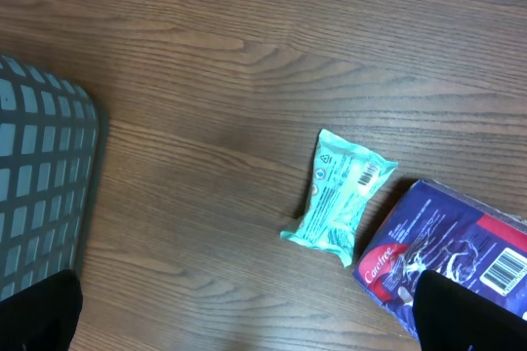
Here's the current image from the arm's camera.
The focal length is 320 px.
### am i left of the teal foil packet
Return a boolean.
true

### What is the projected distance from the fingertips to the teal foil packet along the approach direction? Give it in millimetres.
Along where the gripper points, the separation between its tips and the teal foil packet is 213 mm.

